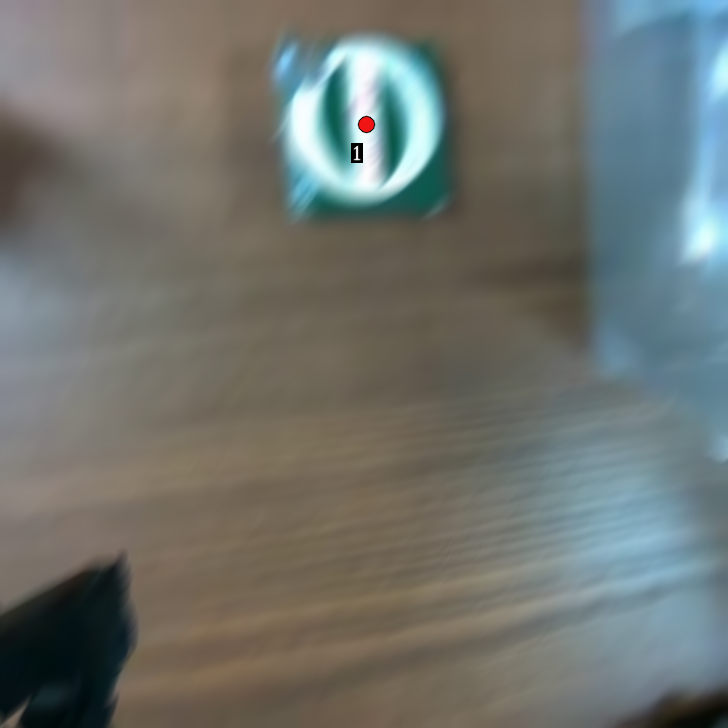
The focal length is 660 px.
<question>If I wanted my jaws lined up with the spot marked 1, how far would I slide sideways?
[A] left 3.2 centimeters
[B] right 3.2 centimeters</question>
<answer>[A] left 3.2 centimeters</answer>
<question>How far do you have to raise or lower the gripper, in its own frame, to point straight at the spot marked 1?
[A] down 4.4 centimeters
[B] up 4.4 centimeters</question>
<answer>[B] up 4.4 centimeters</answer>
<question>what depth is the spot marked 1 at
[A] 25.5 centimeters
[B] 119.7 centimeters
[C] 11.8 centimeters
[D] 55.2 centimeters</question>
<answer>[A] 25.5 centimeters</answer>
